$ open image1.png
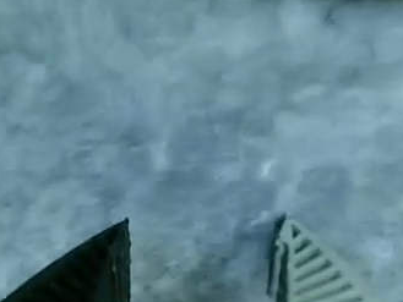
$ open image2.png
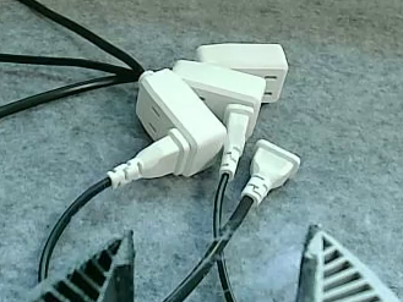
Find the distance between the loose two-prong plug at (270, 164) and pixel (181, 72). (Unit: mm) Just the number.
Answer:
63
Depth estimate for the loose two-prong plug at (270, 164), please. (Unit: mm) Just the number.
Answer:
263
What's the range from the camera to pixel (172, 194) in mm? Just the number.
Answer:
252
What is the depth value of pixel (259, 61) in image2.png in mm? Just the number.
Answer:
294
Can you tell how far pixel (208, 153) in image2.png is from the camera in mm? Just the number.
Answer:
253
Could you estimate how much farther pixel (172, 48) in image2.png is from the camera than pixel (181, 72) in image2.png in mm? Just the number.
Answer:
63
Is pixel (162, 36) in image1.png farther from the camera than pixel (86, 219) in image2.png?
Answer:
No.
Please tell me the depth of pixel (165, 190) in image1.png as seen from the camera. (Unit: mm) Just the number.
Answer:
114
